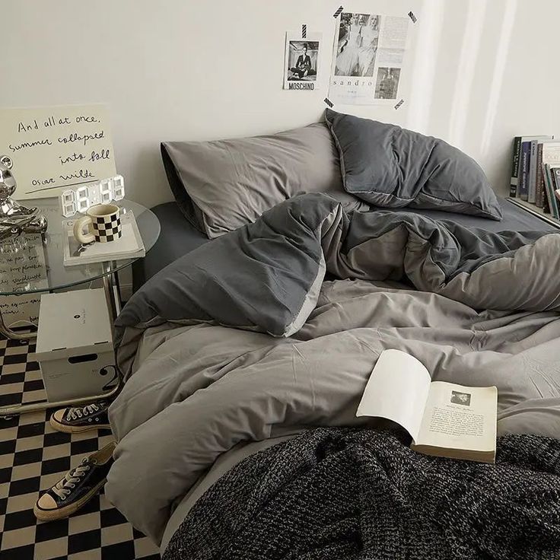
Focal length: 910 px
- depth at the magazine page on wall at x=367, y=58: 329 cm.
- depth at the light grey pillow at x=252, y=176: 305 cm.
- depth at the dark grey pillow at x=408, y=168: 319 cm.
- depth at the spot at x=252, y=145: 311 cm.
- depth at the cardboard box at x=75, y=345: 275 cm.
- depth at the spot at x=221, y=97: 319 cm.
